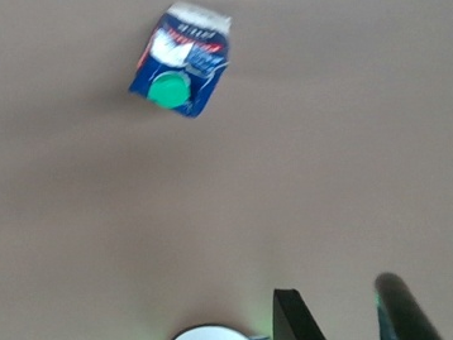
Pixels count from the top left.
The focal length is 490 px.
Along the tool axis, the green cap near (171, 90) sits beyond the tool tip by 0.28 m.
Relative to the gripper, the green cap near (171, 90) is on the right.
